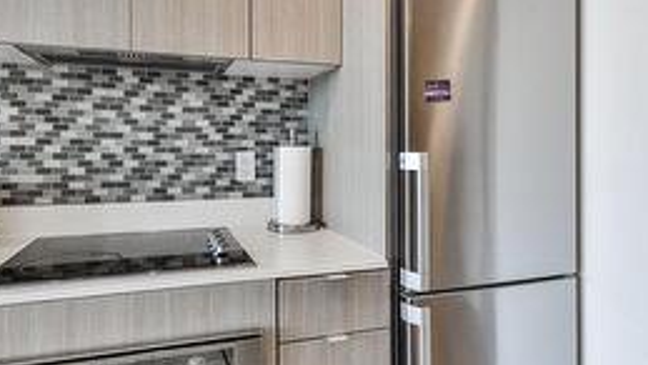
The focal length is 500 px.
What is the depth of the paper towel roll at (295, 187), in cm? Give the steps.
Edges: (293, 144), (292, 229)
Physical size ≈ 27.2 cm
Size in pixels = sqrt((293 - 292)^2 + (229 - 144)^2) = 85 px
Distance from the camera = focal length * physical size / size in pixels = 500 * 27.2 / 85 = 160.0 cm
